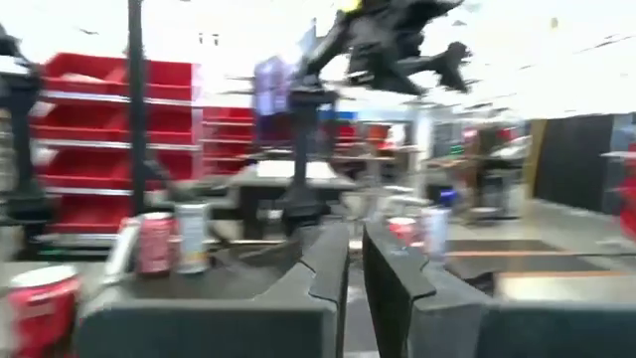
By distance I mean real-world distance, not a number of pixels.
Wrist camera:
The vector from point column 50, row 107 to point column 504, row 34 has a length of 214 inches.
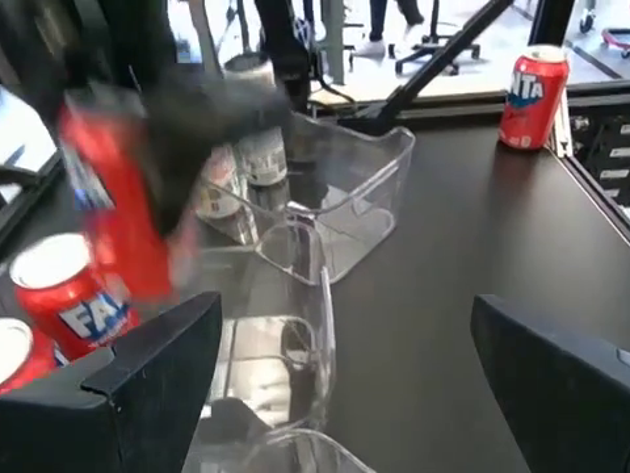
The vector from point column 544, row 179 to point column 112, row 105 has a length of 21 inches.
